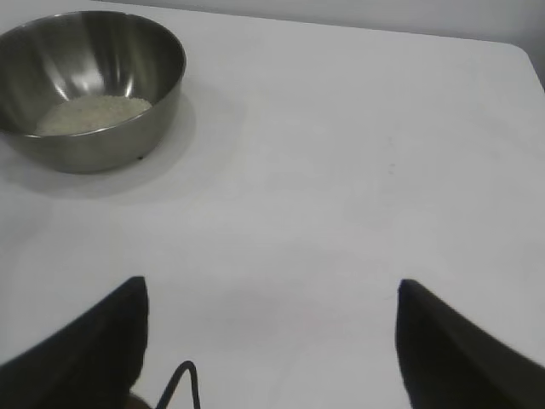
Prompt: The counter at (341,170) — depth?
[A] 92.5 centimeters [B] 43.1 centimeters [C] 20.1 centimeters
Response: [B] 43.1 centimeters

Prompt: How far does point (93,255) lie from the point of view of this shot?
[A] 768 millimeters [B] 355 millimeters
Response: [B] 355 millimeters

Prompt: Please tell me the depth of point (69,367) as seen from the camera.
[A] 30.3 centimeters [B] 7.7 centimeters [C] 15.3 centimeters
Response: [B] 7.7 centimeters

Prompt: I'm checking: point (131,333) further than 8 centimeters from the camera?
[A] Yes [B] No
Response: [A] Yes

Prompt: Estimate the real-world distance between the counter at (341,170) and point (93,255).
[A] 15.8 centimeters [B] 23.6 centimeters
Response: [B] 23.6 centimeters

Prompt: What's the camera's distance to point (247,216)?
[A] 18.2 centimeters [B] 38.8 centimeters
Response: [B] 38.8 centimeters

